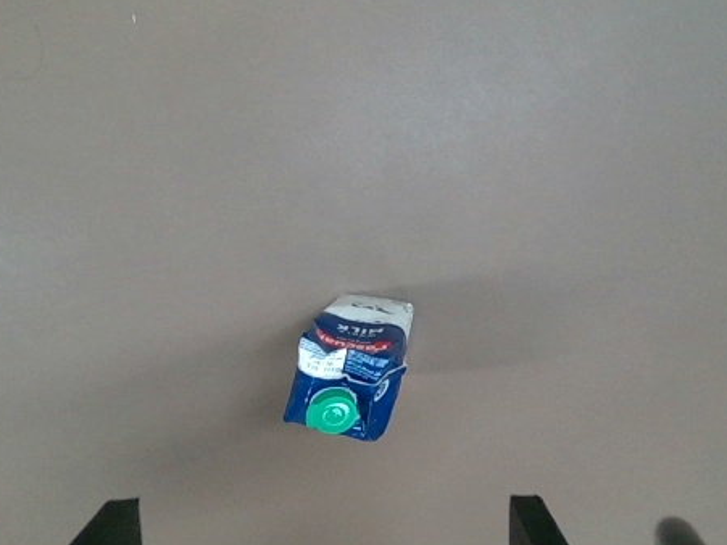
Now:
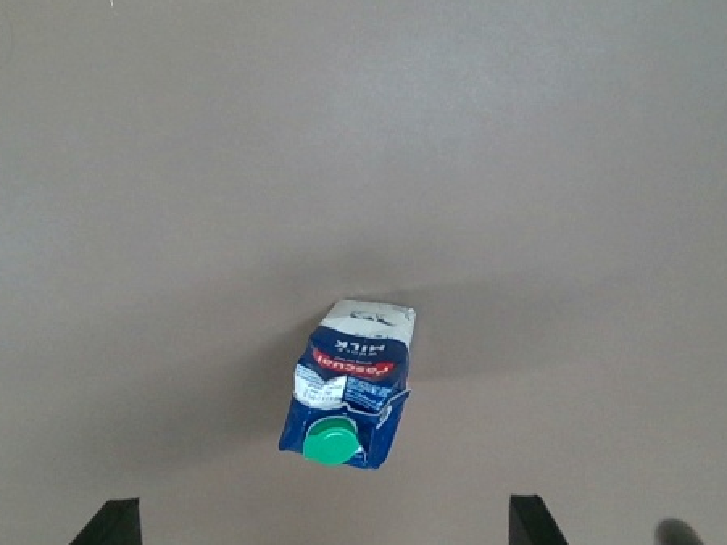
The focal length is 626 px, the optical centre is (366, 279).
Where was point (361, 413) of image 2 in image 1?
[360, 383]
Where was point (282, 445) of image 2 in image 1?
[287, 417]
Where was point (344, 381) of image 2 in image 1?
[344, 353]
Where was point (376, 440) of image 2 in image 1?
[374, 412]
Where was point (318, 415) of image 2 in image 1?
[320, 385]
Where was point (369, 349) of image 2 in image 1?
[369, 331]
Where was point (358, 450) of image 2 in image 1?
[357, 420]
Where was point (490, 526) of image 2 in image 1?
[486, 517]
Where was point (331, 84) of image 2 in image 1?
[335, 93]
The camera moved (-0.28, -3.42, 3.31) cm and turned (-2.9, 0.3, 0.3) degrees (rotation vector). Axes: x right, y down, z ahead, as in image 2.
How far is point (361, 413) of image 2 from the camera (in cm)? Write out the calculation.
Same point in image 1: (360, 383)
Lens distortion: small
With the camera's turn undone = (360, 383) rotated by (2.9, -0.3, -0.3) degrees = (357, 351)
Shift in y = 351 − 413 = -62 px
Pixels from centre = 351 − 279 = 72 px
Depth = (focal length × move down − pixels from centre × move ahead) / shift = (626 × (-3.42) − 72 × 3.31) / (-62) = (-2140.92 − 238.32) / (-62) = -2379.24 / (-62) = 38.4 cm
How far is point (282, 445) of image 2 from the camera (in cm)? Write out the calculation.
Same point in image 1: (287, 417)
Lens distortion: small
With the camera's turn undone = (287, 417) rotated by (2.9, -0.3, -0.3) degrees = (285, 385)
Shift in y = 385 − 445 = -60 px
Pixels from centre = 385 − 279 = 106 px
Depth = (focal length × move down − pixels from centre × move ahead) / shift = (626 × (-3.42) − 106 × 3.31) / (-60) = (-2140.92 − 350.86) / (-60) = -2491.78 / (-60) = 41.5 cm
